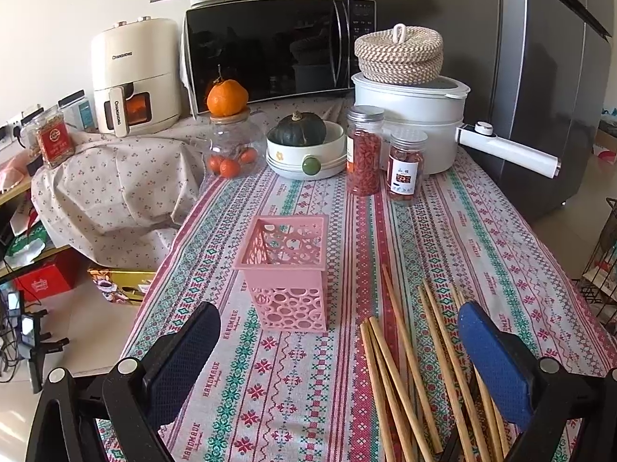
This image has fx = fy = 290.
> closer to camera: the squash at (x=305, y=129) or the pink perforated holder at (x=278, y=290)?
the pink perforated holder
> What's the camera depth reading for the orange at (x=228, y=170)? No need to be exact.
56 cm
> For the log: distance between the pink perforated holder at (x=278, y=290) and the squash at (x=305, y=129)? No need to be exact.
35 cm
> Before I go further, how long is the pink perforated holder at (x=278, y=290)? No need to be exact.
12 cm
